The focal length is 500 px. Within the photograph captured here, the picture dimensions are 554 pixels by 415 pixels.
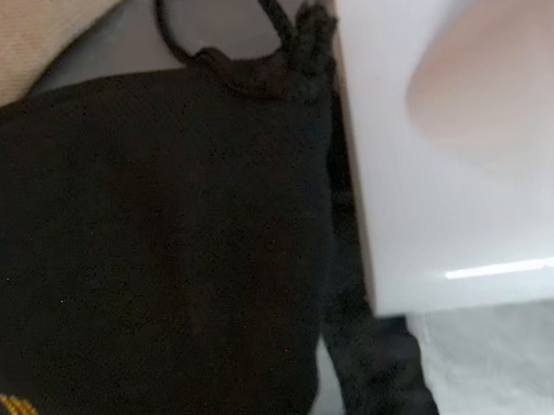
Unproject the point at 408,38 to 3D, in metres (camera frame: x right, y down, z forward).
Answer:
(0.024, -0.030, 0.093)

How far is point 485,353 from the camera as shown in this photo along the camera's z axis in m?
0.140

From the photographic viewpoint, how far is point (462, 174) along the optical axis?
0.088 m

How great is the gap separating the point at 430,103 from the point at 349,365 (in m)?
0.074

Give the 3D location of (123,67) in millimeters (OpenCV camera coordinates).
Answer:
(-43, -37, 135)

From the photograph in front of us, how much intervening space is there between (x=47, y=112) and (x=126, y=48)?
27 mm

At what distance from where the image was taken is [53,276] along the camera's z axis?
0.432 feet

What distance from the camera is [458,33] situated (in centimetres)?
9.0

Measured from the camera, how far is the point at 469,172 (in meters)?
0.088

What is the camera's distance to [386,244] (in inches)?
3.58

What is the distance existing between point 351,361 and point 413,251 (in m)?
0.056

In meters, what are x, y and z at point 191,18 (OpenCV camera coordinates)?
(-0.024, -0.049, 0.133)

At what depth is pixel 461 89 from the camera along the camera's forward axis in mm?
87

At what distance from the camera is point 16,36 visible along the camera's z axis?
0.130m

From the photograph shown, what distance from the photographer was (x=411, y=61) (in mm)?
93
